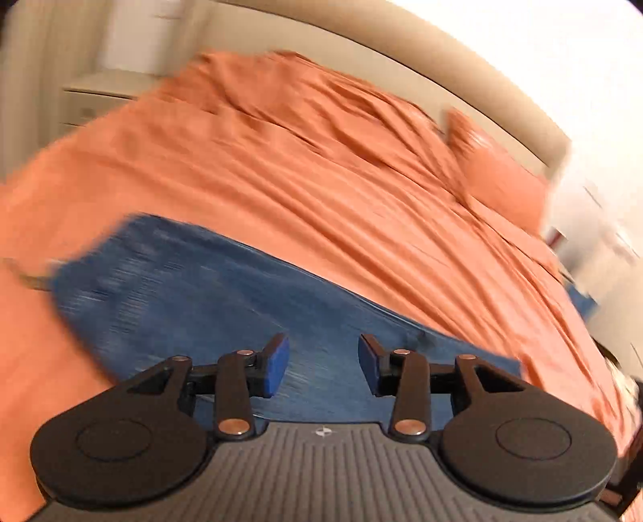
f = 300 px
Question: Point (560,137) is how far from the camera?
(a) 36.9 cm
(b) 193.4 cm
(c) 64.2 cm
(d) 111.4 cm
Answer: d

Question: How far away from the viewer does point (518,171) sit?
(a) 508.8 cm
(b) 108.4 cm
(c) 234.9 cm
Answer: b

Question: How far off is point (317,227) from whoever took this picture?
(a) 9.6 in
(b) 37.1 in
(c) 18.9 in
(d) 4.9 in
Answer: c

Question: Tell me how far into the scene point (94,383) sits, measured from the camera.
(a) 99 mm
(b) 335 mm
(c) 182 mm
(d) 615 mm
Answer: c

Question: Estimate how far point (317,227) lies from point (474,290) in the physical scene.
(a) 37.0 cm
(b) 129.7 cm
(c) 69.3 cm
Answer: a

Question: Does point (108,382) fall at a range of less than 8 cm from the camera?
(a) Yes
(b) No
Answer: b

